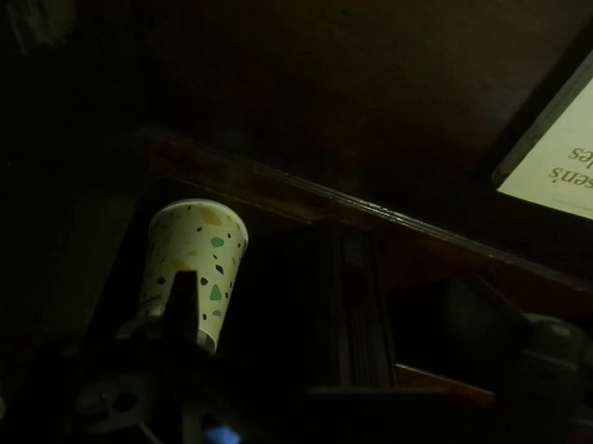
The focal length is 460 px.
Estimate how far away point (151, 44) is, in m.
0.30
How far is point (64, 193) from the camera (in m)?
0.21
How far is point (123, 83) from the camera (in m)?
0.28
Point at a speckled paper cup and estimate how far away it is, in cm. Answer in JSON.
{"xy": [217, 252], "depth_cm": 35.0}
